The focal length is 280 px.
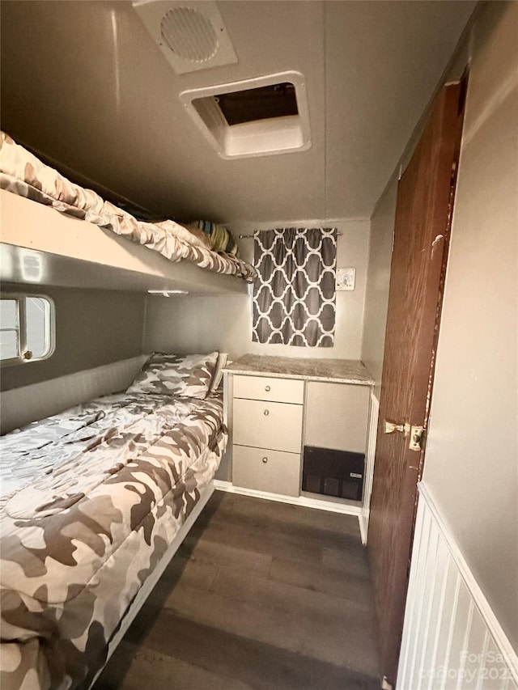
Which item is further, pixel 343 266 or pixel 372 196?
pixel 343 266

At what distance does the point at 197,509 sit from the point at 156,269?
5.42ft

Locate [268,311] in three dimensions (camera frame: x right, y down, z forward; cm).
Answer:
(9, -31, 266)

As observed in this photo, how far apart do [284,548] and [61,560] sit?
131 centimetres

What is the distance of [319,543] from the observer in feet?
5.82

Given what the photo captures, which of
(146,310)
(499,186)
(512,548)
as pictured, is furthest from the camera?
(146,310)

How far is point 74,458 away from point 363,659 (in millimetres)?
1555

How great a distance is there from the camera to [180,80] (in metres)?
0.99

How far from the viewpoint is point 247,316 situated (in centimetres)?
276

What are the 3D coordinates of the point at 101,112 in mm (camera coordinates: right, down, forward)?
(-654, -965, 1174)

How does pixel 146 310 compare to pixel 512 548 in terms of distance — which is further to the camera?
pixel 146 310

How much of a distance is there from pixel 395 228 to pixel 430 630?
4.88 feet

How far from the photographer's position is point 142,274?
130cm

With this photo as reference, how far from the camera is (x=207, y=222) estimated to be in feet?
7.53

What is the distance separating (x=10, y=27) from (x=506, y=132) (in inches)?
54.0

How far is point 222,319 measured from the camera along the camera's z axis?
282cm

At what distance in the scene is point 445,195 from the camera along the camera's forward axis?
0.84 metres

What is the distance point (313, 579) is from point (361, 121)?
2.24m

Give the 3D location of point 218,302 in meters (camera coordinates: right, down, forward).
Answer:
(-0.41, -0.42, 2.81)

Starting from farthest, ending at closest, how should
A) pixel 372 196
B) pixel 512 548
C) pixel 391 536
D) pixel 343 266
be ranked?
1. pixel 343 266
2. pixel 372 196
3. pixel 391 536
4. pixel 512 548

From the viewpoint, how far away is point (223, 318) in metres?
2.81

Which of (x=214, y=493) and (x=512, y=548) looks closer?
(x=512, y=548)

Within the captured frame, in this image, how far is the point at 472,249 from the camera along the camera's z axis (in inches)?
28.5
